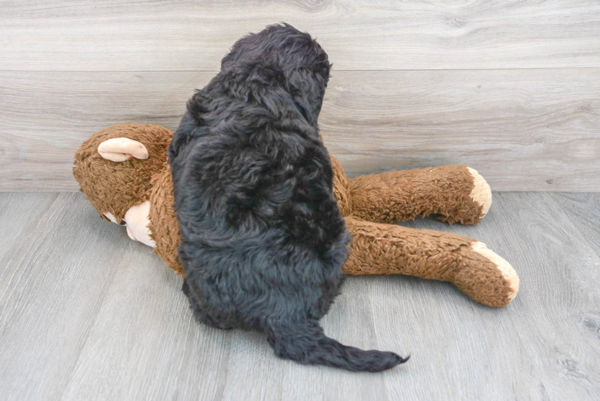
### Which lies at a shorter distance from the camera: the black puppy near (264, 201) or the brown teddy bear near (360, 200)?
black puppy

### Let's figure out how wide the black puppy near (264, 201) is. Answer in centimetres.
15.6

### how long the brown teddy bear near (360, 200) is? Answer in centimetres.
54.1

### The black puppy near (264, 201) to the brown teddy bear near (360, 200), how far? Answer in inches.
8.6

